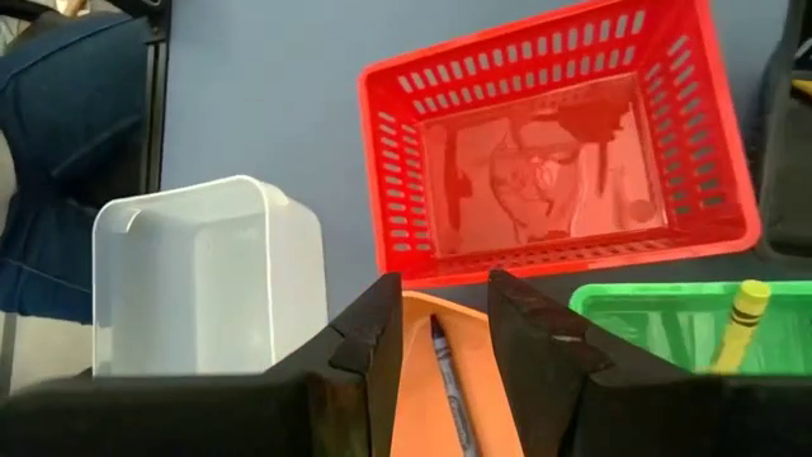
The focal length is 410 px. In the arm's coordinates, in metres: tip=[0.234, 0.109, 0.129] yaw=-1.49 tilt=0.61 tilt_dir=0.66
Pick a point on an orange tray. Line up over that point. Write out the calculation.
Orange tray: pixel (425, 382)
Going straight down, the gripper lands at: (505, 289)
Gap right in the image: about -0.046 m
Gap up in the image: about -0.053 m
Image right, in the arm's axes = (cos(yaw), sin(yaw)) = (cos(-1.49), sin(-1.49)) = (0.081, -0.997)
Image up, in the arm's axes = (-sin(yaw), cos(yaw)) = (0.997, 0.081)
Move = gap right * image right + gap up * image up = -0.046 * (0.081, -0.997) + (-0.053) * (0.997, 0.081) = (-0.057, 0.042) m
Goal = tip + move = (0.234, 0.109) + (-0.057, 0.042) = (0.177, 0.151) m
Distance to move = sqrt((-0.057)^2 + 0.042^2) = 0.071 m
Lined up before moving (within 0.02 m)? 0.071 >= 0.02, so no
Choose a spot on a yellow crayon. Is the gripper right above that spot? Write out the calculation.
Yellow crayon: pixel (742, 319)
Going straight down, the gripper lands at: (505, 289)
Gap right in the image: about 0.089 m
Gap up in the image: about -0.010 m
Image right, in the arm's axes = (cos(yaw), sin(yaw)) = (cos(-1.49), sin(-1.49)) = (0.081, -0.997)
Image up, in the arm's axes = (-sin(yaw), cos(yaw)) = (0.997, 0.081)
Move = gap right * image right + gap up * image up = 0.089 * (0.081, -0.997) + (-0.010) * (0.997, 0.081) = (-0.003, -0.090) m
Goal = tip + move = (0.234, 0.109) + (-0.003, -0.090) = (0.231, 0.019) m
Distance to move = sqrt((-0.003)^2 + (-0.090)^2) = 0.090 m
Lined up (within 0.02 m)? 0.090 >= 0.02, so no
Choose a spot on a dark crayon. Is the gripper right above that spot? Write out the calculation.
Dark crayon: pixel (443, 362)
Going straight down, the gripper lands at: (505, 289)
Gap right in the image: about -0.034 m
Gap up in the image: about -0.040 m
Image right, in the arm's axes = (cos(yaw), sin(yaw)) = (cos(-1.49), sin(-1.49)) = (0.081, -0.997)
Image up, in the arm's axes = (-sin(yaw), cos(yaw)) = (0.997, 0.081)
Move = gap right * image right + gap up * image up = -0.034 * (0.081, -0.997) + (-0.040) * (0.997, 0.081) = (-0.043, 0.031) m
Goal = tip + move = (0.234, 0.109) + (-0.043, 0.031) = (0.191, 0.140) m
Distance to move = sqrt((-0.043)^2 + 0.031^2) = 0.053 m
Lined up (within 0.02 m)? 0.053 >= 0.02, so no
